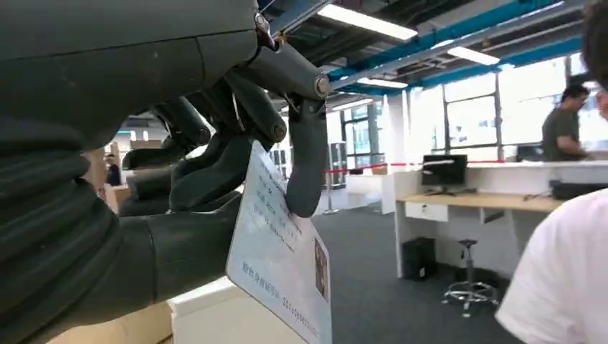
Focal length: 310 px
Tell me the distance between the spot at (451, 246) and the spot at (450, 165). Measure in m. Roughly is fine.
0.8 m
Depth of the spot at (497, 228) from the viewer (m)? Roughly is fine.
2.5 m
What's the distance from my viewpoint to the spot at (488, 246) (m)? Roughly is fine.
2.6 m
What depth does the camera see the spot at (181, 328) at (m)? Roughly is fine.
0.4 m
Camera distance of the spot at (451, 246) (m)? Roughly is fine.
2.9 m
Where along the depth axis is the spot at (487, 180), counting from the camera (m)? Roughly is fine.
2.7 m
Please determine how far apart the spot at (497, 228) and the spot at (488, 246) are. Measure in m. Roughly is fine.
0.2 m
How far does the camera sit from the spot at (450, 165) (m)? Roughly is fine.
2.9 m
